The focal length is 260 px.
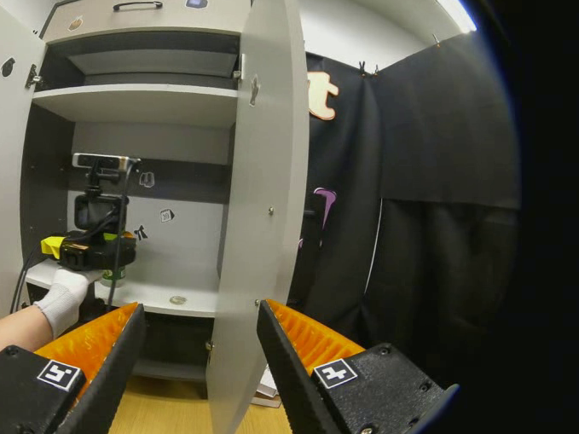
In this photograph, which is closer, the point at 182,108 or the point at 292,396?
the point at 292,396

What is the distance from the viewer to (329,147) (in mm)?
1084

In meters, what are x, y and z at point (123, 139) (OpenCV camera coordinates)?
(-0.419, -0.242, 0.548)

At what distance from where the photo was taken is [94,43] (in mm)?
305

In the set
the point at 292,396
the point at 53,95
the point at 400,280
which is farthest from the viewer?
the point at 400,280

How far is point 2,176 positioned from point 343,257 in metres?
1.238

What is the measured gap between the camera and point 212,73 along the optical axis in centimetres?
58.0

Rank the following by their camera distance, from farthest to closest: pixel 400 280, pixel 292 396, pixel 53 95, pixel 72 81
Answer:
pixel 400 280
pixel 72 81
pixel 53 95
pixel 292 396

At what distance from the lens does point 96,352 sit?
0.233ft

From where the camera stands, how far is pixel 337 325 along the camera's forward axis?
120.7 cm

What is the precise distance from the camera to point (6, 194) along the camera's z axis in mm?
249

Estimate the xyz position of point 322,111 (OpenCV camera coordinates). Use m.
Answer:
(0.183, -0.504, 1.026)

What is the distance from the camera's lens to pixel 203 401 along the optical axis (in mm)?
480

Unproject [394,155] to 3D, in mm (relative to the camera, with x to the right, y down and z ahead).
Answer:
(546, -319, 1130)

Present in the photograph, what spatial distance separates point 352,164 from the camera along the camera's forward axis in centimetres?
112.5

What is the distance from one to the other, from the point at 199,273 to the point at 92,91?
0.580 metres

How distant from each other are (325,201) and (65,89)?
39.63 inches

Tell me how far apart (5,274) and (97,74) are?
26.67 inches

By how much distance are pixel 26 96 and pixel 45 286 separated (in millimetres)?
476

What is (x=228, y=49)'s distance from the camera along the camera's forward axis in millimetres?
443

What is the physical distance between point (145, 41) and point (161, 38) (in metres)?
0.039

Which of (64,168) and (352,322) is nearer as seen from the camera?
(64,168)

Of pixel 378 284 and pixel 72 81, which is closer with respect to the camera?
pixel 72 81
